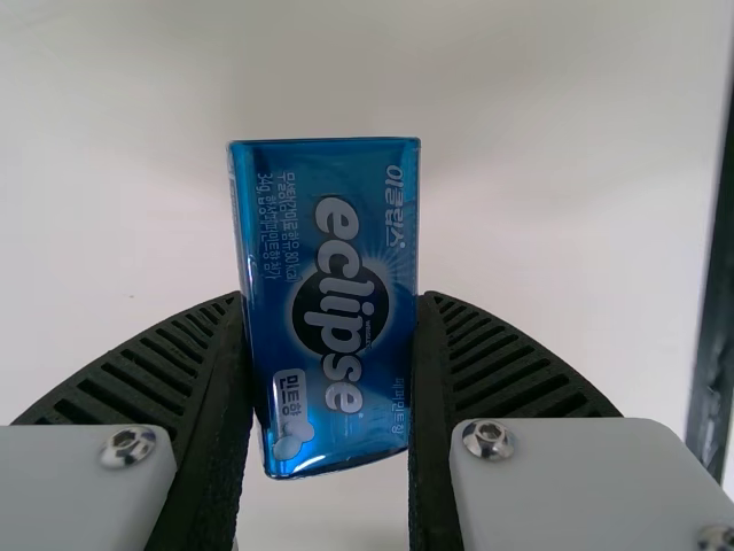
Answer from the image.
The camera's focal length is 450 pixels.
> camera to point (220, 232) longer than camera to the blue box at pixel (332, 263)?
Yes
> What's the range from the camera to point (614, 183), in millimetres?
175 millimetres
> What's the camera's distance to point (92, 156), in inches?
7.5 inches
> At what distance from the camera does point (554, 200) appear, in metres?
0.179 metres
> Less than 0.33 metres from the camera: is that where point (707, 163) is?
Yes
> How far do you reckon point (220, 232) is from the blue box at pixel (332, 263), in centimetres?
11.8 centimetres
